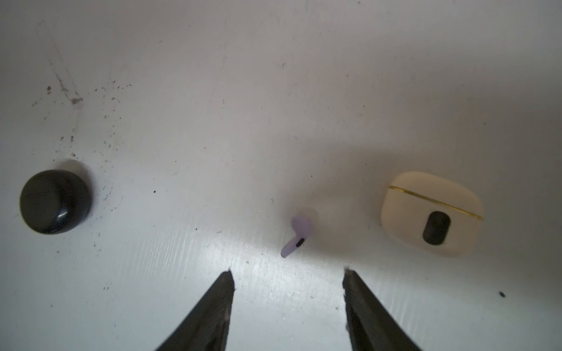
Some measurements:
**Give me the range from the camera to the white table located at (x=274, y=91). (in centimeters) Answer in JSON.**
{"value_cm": 15.1}

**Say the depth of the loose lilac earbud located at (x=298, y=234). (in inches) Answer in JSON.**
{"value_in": 5.7}

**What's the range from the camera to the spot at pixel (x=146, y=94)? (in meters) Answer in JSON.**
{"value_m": 0.165}

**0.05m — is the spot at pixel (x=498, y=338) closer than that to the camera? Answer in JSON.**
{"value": false}

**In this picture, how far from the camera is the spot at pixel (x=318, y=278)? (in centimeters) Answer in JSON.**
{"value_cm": 14.3}

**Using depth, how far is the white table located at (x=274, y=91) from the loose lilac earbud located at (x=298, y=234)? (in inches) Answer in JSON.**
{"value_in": 4.0}

